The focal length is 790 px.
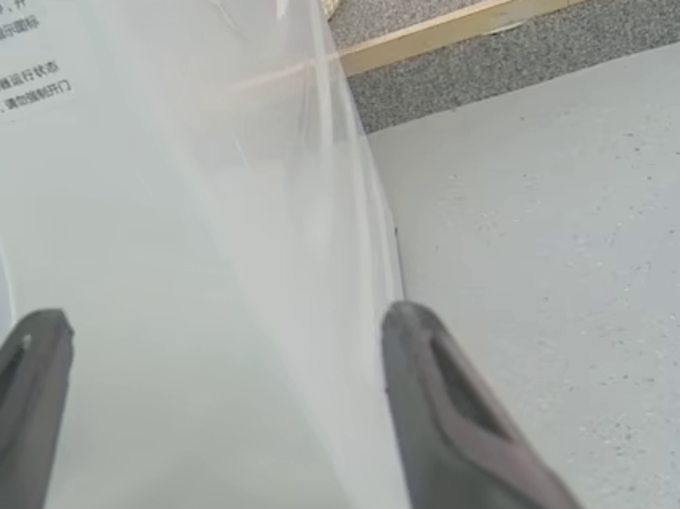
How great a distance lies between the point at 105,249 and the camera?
27.1 centimetres

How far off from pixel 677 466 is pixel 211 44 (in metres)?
0.47

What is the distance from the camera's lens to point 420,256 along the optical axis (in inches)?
32.23

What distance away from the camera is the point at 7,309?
0.29 metres

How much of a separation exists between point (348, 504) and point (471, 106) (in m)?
0.69

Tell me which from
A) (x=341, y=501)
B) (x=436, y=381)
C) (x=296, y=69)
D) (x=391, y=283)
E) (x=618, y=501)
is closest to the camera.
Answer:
(x=436, y=381)

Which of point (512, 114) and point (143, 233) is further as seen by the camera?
point (512, 114)

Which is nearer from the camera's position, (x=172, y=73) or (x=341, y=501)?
(x=172, y=73)

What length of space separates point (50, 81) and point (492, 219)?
64.5 cm

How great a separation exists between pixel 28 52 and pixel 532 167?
27.93 inches

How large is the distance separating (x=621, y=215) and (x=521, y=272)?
0.11 meters

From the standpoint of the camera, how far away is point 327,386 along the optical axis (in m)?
0.36

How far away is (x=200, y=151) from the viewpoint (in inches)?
10.25

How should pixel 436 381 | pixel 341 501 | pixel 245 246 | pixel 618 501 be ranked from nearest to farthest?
pixel 436 381
pixel 245 246
pixel 341 501
pixel 618 501

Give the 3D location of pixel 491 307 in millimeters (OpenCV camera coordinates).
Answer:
(131, 47, 741)

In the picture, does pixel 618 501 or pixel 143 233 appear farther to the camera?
pixel 618 501

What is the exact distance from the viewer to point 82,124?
0.780 feet

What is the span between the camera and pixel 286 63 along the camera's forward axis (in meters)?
0.45

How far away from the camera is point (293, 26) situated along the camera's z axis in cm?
49.4

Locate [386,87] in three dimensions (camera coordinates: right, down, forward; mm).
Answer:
(52, -198, 950)

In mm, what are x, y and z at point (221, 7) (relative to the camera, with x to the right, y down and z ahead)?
(-50, -104, 328)

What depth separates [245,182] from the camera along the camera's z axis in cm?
30.4
